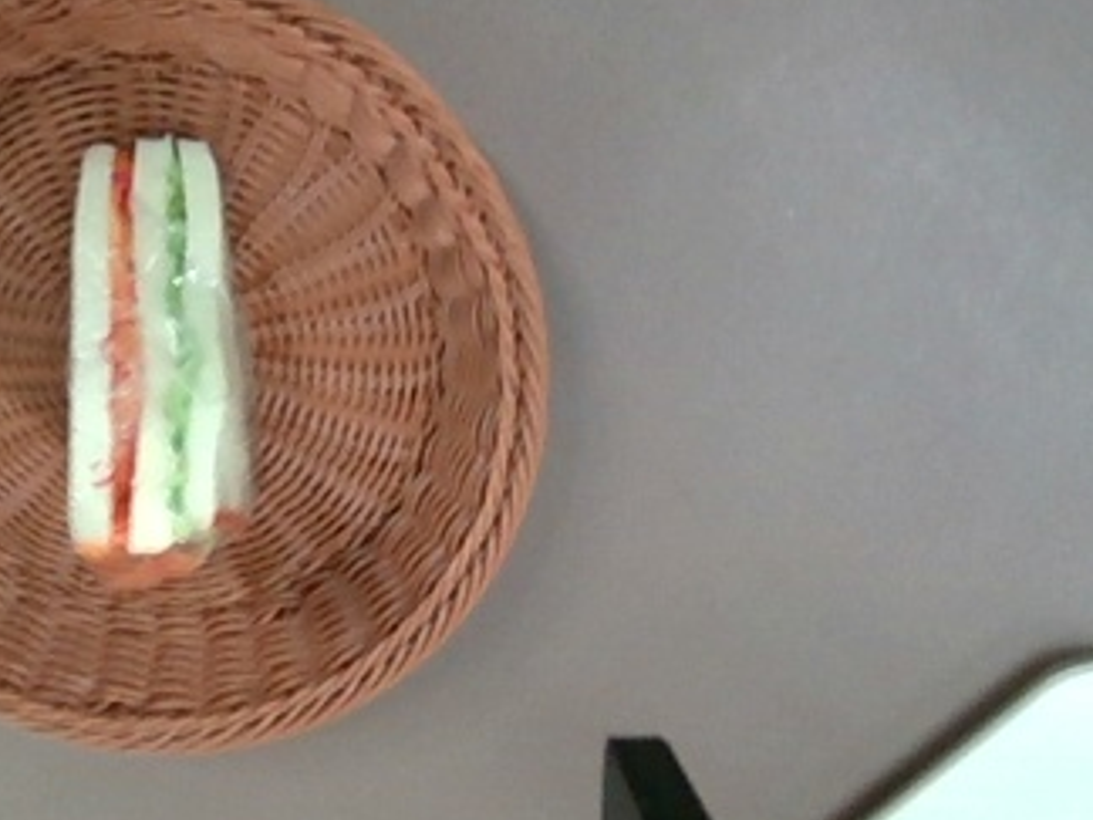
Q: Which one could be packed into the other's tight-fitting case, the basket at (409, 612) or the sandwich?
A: the sandwich
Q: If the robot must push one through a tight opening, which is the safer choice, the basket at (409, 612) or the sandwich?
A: the sandwich
